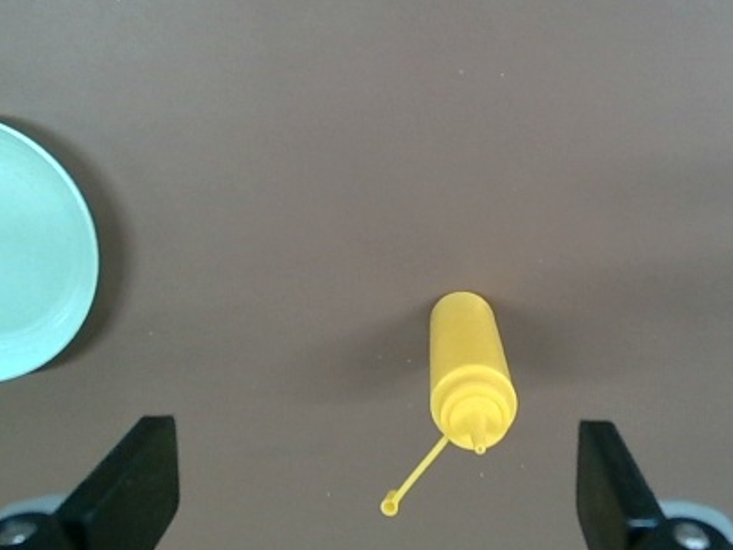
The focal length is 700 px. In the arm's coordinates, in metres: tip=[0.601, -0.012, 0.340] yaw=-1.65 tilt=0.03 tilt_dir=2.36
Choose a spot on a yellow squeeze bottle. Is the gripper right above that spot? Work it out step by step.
Yellow squeeze bottle: pixel (470, 386)
Where the gripper would land: (419, 201)
Error right in the picture ~ 0.029 m
Error up in the picture ~ -0.080 m
Picture right, in the arm's axes = (cos(yaw), sin(yaw)) = (cos(-1.65), sin(-1.65)) = (-0.079, -0.997)
Picture up, in the arm's axes = (-sin(yaw), cos(yaw)) = (0.997, -0.079)
Move = error right * picture right + error up * picture up = 0.029 * (-0.079, -0.997) + (-0.080) * (0.997, -0.079) = (-0.082, -0.023) m
New position = tip + move = (0.601, -0.012) + (-0.082, -0.023) = (0.519, -0.035) m
Length of the move = sqrt((-0.082)**2 + (-0.023)**2) = 0.085 m
Lined up (within 0.02 m)? 0.085 >= 0.02, so no
